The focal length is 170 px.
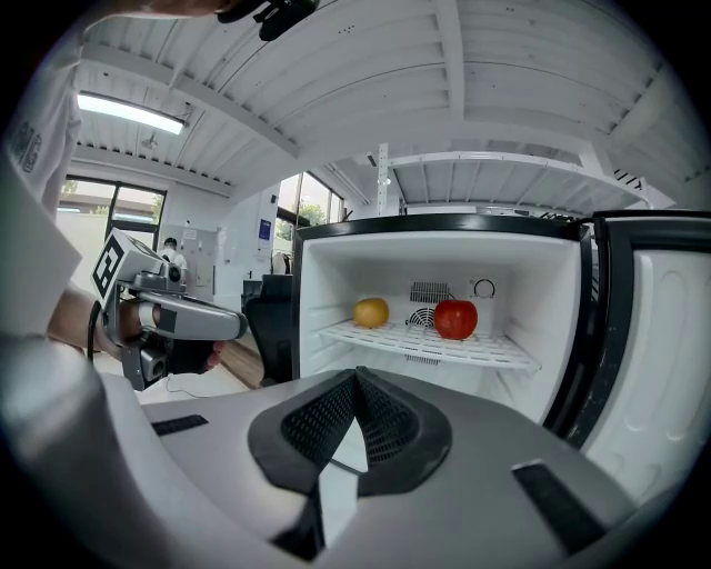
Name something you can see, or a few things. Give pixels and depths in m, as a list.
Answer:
- red apple (454, 319): 0.249 m
- yellow fruit (371, 312): 0.312 m

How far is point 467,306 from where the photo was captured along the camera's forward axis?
250 millimetres

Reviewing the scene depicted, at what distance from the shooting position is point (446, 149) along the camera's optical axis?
82.11 inches

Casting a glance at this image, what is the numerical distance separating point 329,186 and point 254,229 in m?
3.14

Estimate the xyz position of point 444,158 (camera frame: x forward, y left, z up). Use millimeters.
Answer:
(686, -458, 649)

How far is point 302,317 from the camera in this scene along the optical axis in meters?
0.27

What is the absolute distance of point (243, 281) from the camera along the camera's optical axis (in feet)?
9.25

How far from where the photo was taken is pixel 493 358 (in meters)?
0.18

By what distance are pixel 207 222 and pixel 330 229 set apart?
130.73 inches

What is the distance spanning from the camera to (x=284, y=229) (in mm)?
3951

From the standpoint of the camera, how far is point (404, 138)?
4.309ft

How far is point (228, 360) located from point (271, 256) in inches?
97.40

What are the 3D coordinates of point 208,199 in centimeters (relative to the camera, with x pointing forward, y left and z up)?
(216.4, 257.3, 147.2)

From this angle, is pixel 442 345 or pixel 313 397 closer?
pixel 313 397

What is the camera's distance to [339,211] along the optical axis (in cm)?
599.6

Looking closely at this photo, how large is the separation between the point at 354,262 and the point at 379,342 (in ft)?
0.66

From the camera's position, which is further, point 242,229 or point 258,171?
point 242,229

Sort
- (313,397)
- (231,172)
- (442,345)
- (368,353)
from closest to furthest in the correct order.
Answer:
(313,397) < (442,345) < (368,353) < (231,172)
